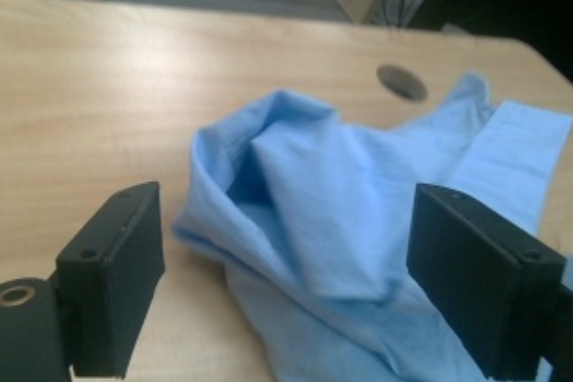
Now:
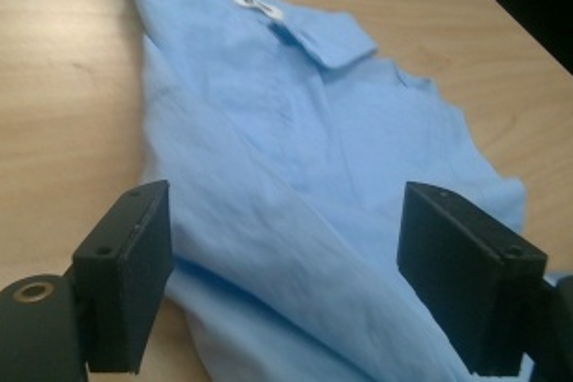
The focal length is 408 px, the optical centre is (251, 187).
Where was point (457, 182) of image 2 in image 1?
hidden
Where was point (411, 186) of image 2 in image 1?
on the gripper
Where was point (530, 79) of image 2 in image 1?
out of view
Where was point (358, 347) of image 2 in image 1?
out of view
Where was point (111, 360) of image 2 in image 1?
on the gripper
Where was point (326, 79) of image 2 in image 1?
hidden
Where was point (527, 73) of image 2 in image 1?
out of view
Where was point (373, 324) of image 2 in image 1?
out of view
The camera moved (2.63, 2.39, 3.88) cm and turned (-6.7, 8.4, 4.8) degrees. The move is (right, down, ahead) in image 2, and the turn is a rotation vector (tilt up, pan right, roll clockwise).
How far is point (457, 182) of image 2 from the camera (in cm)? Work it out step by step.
Same point in image 1: hidden, so can't triangulate
Estimated depth ≈ 21.9 cm
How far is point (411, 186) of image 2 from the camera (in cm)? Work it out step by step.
Same point in image 1: it moves with the camera, so can't triangulate
Estimated depth ≈ 9.3 cm
